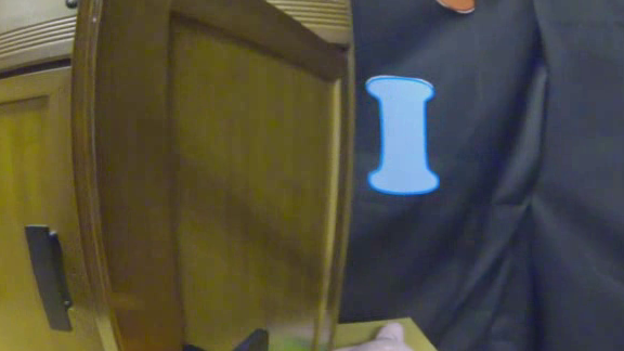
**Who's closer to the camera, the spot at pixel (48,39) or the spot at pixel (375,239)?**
The spot at pixel (48,39).

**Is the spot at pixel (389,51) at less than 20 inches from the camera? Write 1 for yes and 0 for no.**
0

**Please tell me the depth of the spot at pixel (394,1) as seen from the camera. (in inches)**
32 inches.

